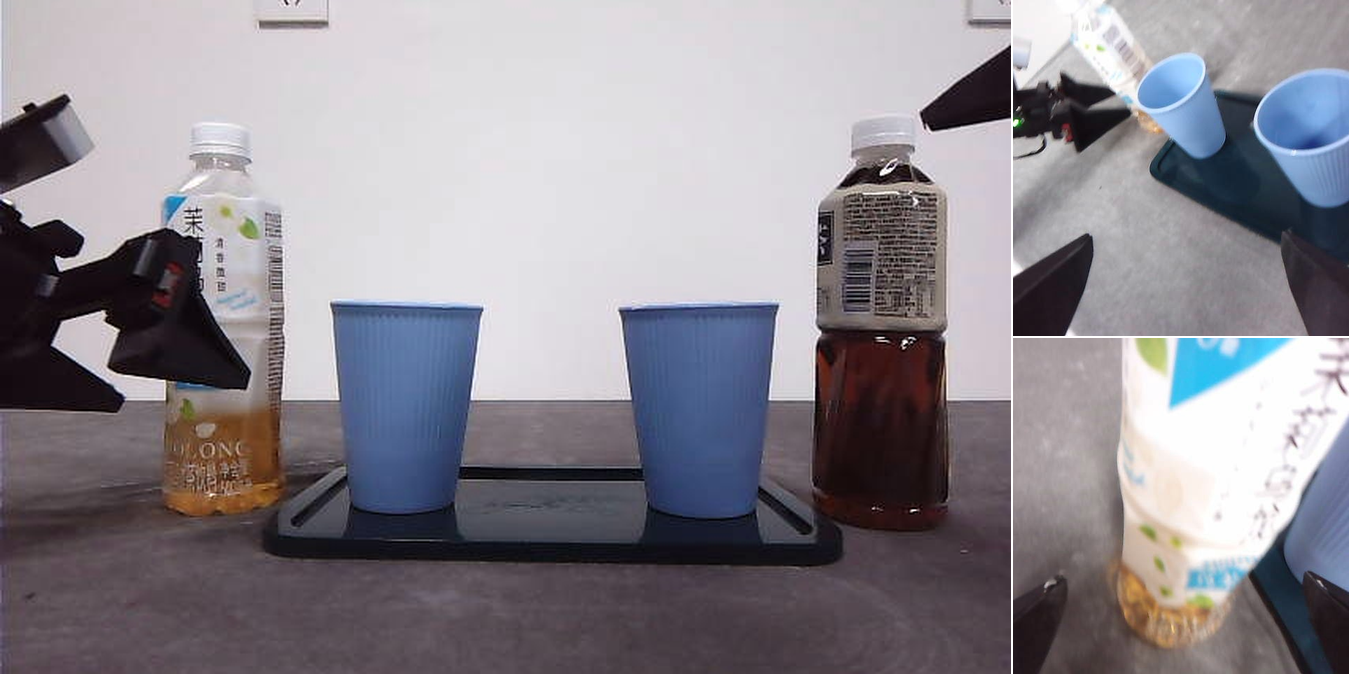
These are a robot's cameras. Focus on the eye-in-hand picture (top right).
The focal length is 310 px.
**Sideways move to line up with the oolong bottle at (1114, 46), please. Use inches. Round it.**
I'd say 3 inches to the left.

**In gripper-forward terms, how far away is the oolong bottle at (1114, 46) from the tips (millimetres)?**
About 291 millimetres, forward only.

